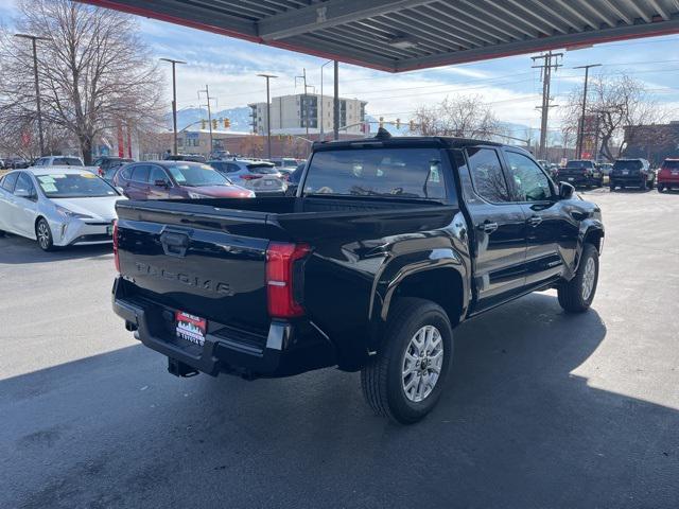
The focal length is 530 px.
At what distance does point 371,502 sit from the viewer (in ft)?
9.28

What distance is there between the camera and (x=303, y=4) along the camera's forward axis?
303 inches

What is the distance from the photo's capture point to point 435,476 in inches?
120

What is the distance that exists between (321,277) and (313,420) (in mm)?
1304

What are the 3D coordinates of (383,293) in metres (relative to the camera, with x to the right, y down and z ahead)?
(0.27, 0.24, 3.27)

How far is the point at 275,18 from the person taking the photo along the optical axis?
813 cm

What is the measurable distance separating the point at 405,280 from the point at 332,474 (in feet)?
4.32

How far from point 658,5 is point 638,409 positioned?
6191 millimetres

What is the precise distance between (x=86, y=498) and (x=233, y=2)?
22.2 ft

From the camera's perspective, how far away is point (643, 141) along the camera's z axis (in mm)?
53531

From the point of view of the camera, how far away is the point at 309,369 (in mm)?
3039

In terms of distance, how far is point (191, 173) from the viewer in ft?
44.0

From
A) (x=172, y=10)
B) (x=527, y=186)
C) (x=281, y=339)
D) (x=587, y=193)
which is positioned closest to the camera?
(x=281, y=339)

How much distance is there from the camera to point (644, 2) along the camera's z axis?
734 centimetres

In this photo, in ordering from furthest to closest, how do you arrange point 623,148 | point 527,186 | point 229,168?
point 623,148 > point 229,168 > point 527,186

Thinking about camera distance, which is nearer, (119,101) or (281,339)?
(281,339)

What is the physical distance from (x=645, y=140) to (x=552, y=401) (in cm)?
5852

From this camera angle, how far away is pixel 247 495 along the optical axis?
113 inches

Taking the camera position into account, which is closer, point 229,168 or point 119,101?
point 229,168

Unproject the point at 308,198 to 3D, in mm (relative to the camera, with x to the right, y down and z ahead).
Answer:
(-294, -523, 4973)

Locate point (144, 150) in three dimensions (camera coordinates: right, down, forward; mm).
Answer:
(-14712, -7897, 40031)

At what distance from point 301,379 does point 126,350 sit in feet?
5.87

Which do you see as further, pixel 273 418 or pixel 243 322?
pixel 273 418
